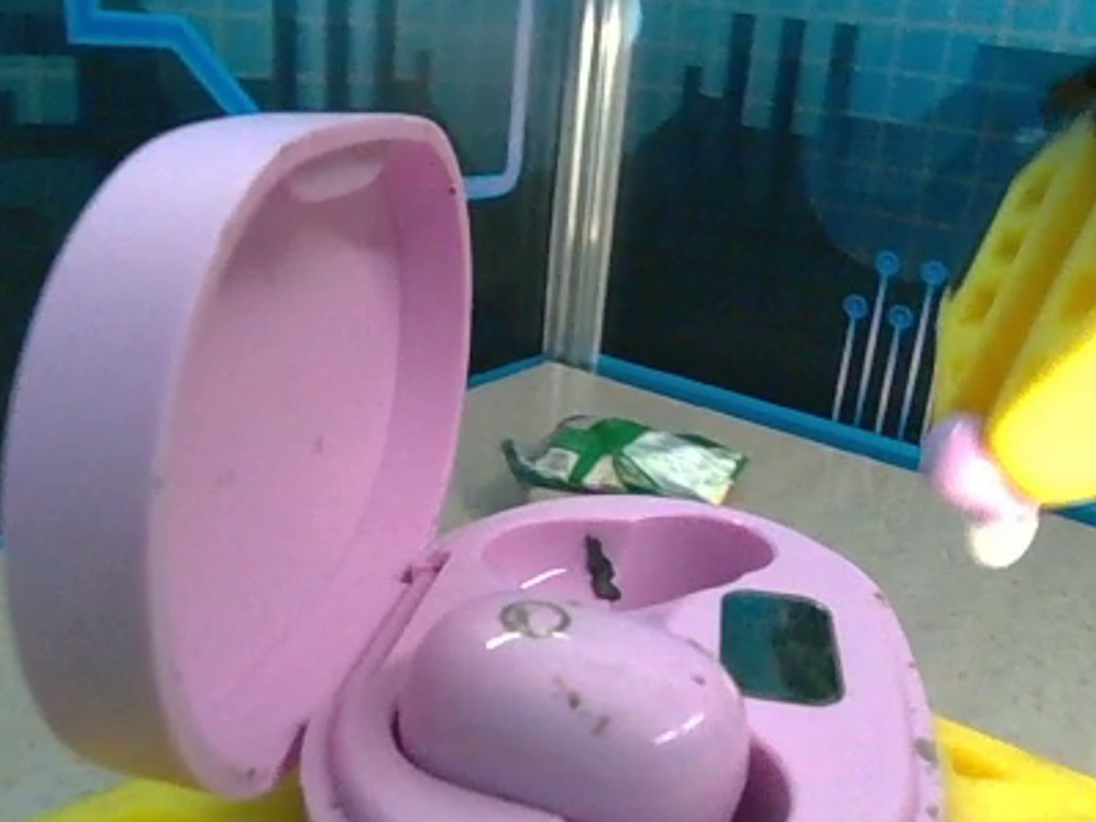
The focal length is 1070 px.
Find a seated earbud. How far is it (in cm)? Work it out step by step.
Position in the image: (591, 716)
Edge pixels: (416, 646), (742, 785)
Span in pixels = sqrt((742 - 416)^2 + (785 - 646)^2) = 354 px
Real span: about 2.0 cm
Depth = focal length * real span / span in pixels = 1070 * 2.0 / 354 = 6.0 cm
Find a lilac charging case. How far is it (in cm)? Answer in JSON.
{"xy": [232, 441], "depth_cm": 7.0}
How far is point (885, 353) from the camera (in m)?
0.839
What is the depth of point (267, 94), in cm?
65.9
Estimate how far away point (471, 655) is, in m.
0.061
